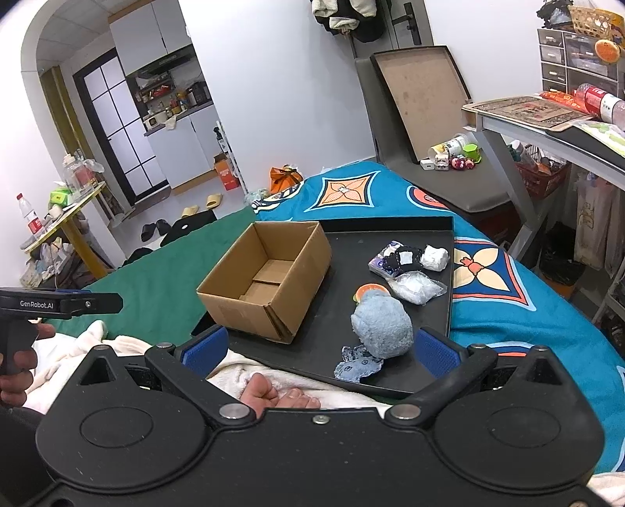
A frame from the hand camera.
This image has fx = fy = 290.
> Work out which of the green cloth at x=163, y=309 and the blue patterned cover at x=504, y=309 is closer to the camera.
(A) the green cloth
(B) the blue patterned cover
(B) the blue patterned cover
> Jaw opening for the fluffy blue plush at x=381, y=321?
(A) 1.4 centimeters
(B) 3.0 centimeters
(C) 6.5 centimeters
(C) 6.5 centimeters
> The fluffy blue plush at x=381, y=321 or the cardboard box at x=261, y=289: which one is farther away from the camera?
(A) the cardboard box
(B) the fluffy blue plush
(A) the cardboard box
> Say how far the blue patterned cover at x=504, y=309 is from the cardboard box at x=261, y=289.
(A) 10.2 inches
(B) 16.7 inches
(B) 16.7 inches
